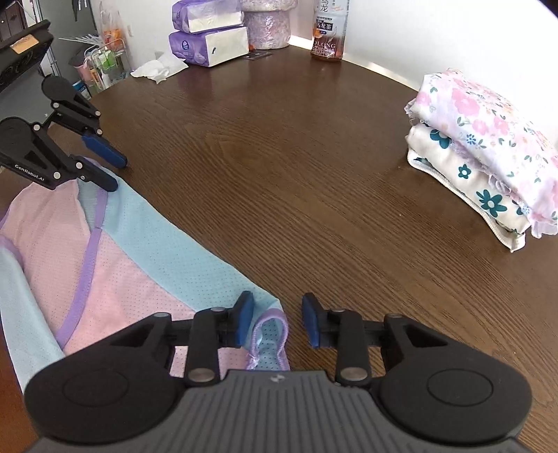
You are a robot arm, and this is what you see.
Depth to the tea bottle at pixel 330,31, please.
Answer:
Approx. 14.0 inches
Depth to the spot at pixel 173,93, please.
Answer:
Approx. 13.5 inches
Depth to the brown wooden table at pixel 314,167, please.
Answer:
Approx. 9.5 inches
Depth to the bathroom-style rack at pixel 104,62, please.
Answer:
Approx. 43.2 inches
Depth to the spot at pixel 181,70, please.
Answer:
Approx. 15.5 inches
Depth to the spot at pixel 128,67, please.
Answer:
Approx. 52.3 inches
